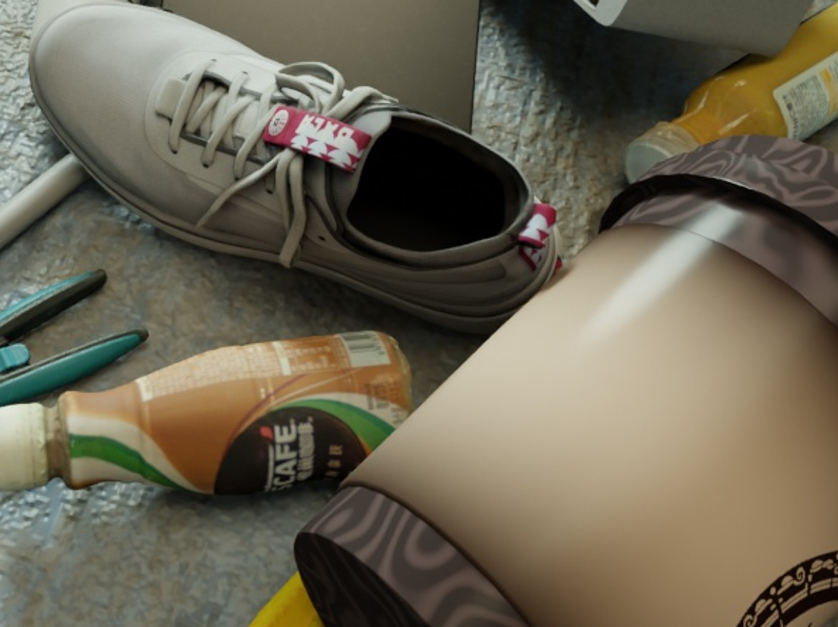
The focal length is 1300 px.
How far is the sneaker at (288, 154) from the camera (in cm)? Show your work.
Edges: (29, 77), (560, 258)
Physical size parallel to the image plane ≈ 24.2 cm
Apparent size = sqrt((560 - 29)^2 + (258 - 77)^2) = 561 px
Distance from the camera = focal length * physical size / apparent size = 1300 * 24.2 / 561 = 56.1 cm
